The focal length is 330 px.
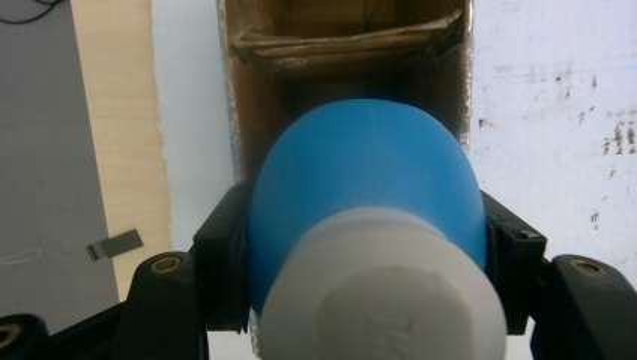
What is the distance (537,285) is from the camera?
0.077m

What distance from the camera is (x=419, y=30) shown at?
14.0cm

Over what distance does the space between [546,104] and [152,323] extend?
348 mm

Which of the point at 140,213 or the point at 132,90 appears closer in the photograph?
the point at 132,90

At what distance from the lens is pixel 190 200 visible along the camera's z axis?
33.0 cm

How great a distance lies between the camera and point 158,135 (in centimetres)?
33.0

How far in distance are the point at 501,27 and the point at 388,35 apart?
0.654ft

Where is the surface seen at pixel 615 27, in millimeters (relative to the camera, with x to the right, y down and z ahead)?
(257, -133, 282)

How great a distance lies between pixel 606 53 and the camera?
0.285 m

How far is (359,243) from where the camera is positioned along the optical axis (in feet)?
0.198

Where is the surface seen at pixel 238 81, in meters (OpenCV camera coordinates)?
(-0.037, -0.045, 0.148)

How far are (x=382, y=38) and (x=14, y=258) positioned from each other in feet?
4.735

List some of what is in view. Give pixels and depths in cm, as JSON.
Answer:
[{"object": "white cap", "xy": [383, 300], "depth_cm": 5.6}]

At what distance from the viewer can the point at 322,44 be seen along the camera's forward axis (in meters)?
0.158

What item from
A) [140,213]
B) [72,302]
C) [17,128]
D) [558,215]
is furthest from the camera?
[72,302]

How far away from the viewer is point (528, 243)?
0.076m

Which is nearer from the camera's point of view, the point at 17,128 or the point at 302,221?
the point at 302,221

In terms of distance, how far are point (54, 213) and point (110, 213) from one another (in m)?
0.944
